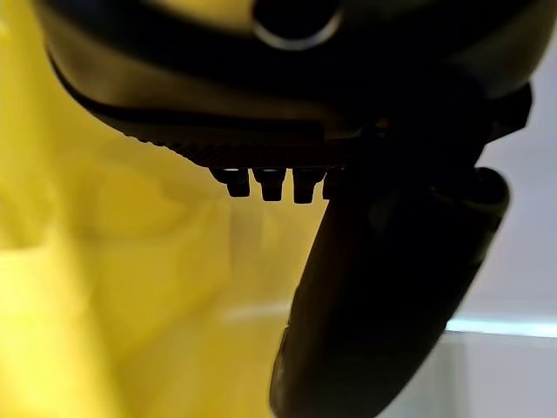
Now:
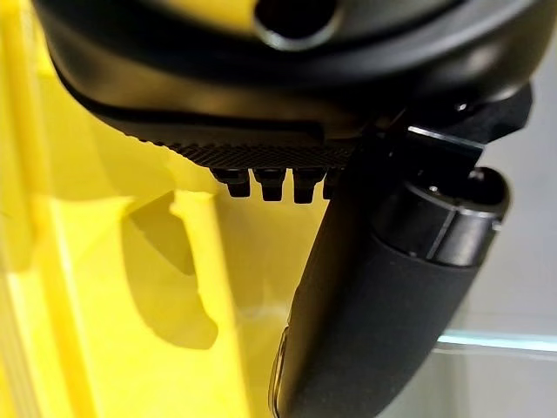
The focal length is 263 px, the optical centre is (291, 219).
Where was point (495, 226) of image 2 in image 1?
on the gripper
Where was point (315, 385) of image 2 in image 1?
moved
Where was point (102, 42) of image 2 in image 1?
on the gripper
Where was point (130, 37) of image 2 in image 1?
on the gripper
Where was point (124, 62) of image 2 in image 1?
on the gripper
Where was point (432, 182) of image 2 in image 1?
on the gripper
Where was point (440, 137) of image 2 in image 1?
moved
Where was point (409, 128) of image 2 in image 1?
moved
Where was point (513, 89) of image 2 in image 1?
on the gripper
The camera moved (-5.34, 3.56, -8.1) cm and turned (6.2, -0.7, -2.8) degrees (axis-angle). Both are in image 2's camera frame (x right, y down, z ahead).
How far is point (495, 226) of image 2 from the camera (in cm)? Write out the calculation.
In image 1: it moves with the camera, so can't triangulate
Estimated depth ~ 5.4 cm
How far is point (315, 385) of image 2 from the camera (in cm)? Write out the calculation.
In image 1: it moved, so can't triangulate
Estimated depth ~ 7.7 cm
